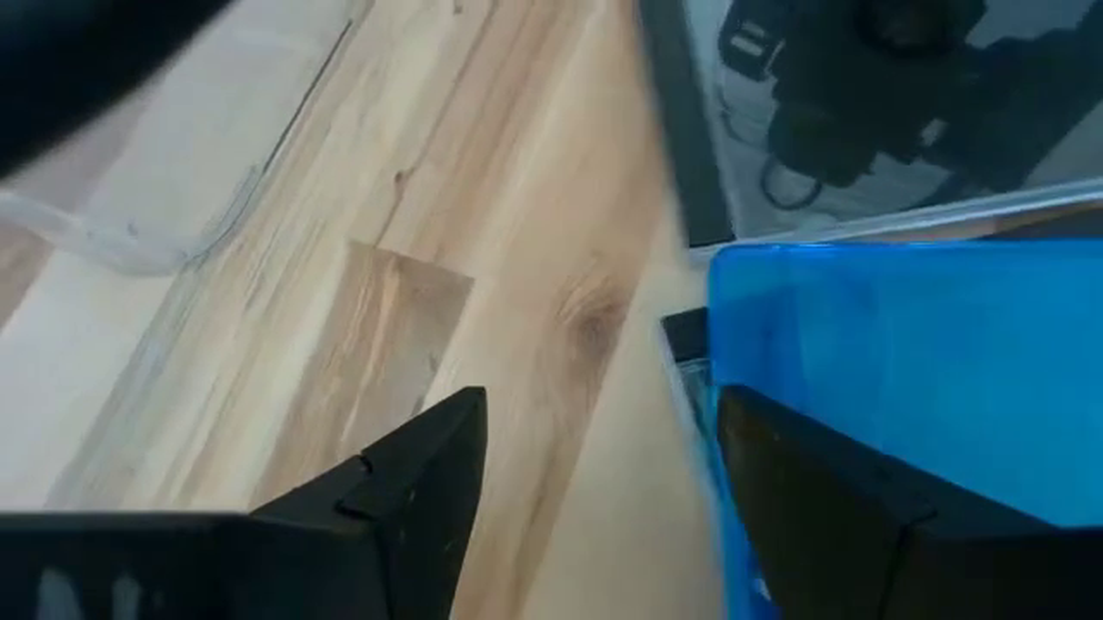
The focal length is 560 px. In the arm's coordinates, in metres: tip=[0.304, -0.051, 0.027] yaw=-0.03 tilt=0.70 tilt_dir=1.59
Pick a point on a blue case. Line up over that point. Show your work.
Blue case: at (912, 379)
Spot straight below the gripper: (600, 440)
Offset right in the image ≈ 0.074 m
Offset up in the image ≈ 0.011 m
Image right, in the arm's axes = (cos(yaw), sin(yaw)) = (cos(-0.03), sin(-0.03)) = (1.000, -0.030)
Image up, in the arm's axes = (-sin(yaw), cos(yaw)) = (0.030, 1.000)
Move = offset right × image right + offset up × image up = 0.074 × (1.000, -0.030) + 0.011 × (0.030, 1.000) = (0.074, 0.009) m
Target = tip + move = (0.304, -0.051) + (0.074, 0.009) = (0.378, -0.042) m
Length of the move = √(0.074² + 0.009²) = 0.075 m
Lined up before the move (within 0.02 m)? 0.075 ≥ 0.02, so no
